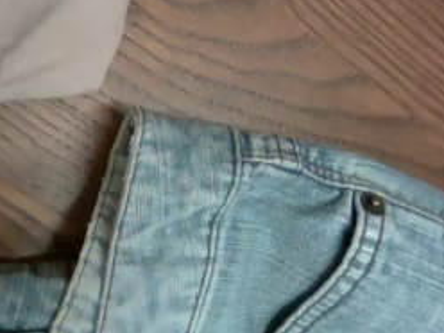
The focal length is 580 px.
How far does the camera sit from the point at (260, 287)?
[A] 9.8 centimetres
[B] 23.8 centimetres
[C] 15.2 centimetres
B
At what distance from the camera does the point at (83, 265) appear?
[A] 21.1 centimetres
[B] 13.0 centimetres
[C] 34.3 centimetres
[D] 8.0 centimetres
A
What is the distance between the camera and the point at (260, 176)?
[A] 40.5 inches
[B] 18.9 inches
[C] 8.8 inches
C
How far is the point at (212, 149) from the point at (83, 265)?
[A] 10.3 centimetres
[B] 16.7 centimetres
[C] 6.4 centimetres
C
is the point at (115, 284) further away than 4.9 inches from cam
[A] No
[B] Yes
B
